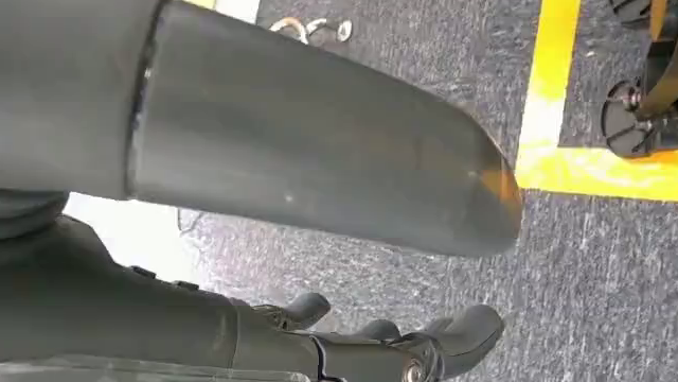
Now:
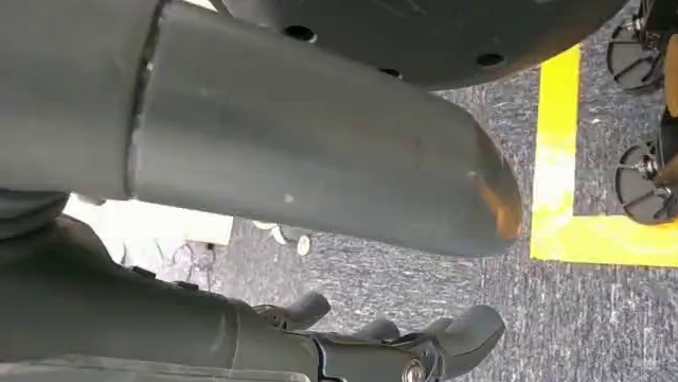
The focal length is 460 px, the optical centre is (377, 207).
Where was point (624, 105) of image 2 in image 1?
[620, 39]
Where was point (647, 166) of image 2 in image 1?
[631, 98]
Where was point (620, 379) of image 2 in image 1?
[582, 299]
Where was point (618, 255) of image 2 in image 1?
[595, 186]
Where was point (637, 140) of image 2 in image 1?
[627, 74]
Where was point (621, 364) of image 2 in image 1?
[585, 286]
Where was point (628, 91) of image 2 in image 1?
[625, 25]
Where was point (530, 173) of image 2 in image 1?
[521, 104]
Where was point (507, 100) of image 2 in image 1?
[507, 28]
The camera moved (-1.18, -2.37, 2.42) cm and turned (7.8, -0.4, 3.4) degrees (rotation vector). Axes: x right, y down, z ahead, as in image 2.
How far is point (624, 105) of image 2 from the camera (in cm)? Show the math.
Same point in image 1: (620, 39)
Lens distortion: small
Corrected for the turn = (620, 39) rotated by (-7.8, 0.4, -3.4) degrees = (606, 93)
Shift in x = 606 - 624 = -18 px
Pixels from centre = 606 - 377 = 229 px
Depth = (focal length · move right - pixels from centre · move ahead) / shift = (460 · (-1.18) - 229 · 2.42) / (-18) = (-542.8 - 554.18) / (-18) = -1096.98 / (-18) = 60.9 cm
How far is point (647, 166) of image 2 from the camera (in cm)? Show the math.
Same point in image 1: (631, 98)
Lens distortion: small
Corrected for the turn = (631, 98) rotated by (-7.8, 0.4, -3.4) degrees = (624, 148)
Shift in x = 624 - 647 = -23 px
Pixels from centre = 624 - 377 = 247 px
Depth = (focal length · move right - pixels from centre · move ahead) / shift = (460 · (-1.18) - 247 · 2.42) / (-23) = (-542.8 - 597.74) / (-23) = -1140.54 / (-23) = 49.6 cm
